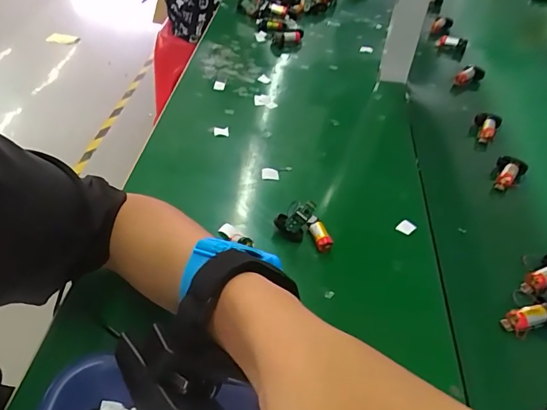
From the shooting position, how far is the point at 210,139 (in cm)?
56.1

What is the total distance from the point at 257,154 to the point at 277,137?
42mm

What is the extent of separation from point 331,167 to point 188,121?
19.8 cm

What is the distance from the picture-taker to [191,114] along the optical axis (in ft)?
1.94

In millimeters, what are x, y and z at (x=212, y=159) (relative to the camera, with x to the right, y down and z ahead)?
(-75, -57, 534)

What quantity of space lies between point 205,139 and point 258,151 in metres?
0.07

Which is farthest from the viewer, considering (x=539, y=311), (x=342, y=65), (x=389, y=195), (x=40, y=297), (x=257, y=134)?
(x=342, y=65)

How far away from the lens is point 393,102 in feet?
2.19

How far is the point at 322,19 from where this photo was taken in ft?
2.93

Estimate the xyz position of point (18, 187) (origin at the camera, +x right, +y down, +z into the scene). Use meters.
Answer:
(-0.154, -0.010, 0.251)

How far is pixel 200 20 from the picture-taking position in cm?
126.1

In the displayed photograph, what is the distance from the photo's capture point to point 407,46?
733 millimetres

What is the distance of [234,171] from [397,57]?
385 mm

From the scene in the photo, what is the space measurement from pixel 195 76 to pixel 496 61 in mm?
1052

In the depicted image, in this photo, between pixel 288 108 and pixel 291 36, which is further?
pixel 291 36

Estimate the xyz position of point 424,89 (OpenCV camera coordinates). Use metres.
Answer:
(0.249, -0.191, 0.742)

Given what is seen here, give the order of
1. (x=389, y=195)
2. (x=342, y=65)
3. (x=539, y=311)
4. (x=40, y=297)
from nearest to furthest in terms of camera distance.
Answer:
(x=40, y=297), (x=539, y=311), (x=389, y=195), (x=342, y=65)

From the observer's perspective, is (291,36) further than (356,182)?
Yes

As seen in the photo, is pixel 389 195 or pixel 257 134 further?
pixel 257 134

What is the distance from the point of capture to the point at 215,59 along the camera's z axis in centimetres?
70.9

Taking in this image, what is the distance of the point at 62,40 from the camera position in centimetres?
247.5

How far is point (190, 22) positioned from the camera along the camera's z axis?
1.28m

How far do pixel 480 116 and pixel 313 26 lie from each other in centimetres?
37.9
